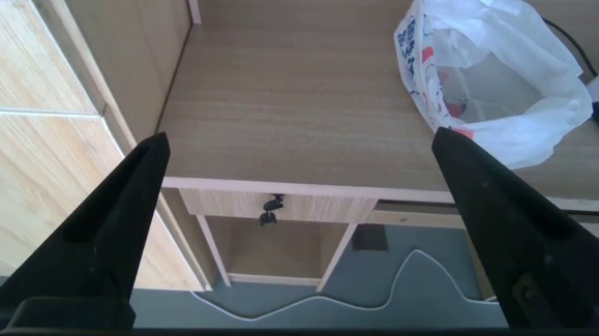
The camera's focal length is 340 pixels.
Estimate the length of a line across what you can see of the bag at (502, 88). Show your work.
True span ~ 27.7 cm
Edge pixels: (413, 0), (558, 144)
Span in the image = sqrt((558 - 413)**2 + (144 - 0)**2) = 204 px
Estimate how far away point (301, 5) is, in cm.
67.1
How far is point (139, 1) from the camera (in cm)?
40.8
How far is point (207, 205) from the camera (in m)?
0.54
